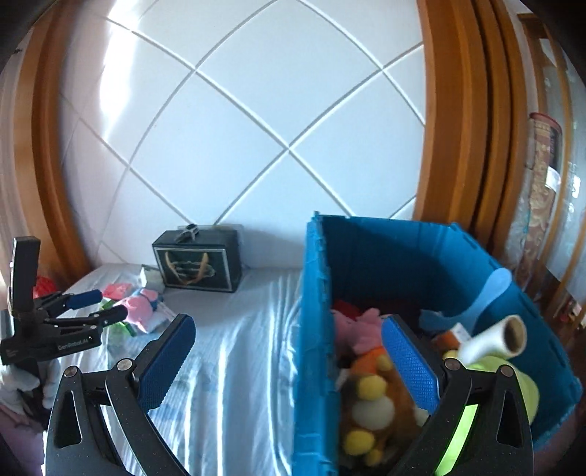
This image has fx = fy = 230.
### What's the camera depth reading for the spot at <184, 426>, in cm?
Around 32.0 cm.

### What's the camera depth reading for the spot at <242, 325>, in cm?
Around 58.5 cm.

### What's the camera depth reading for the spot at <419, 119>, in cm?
Around 55.2 cm.

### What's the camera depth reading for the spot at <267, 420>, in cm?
Around 35.1 cm.

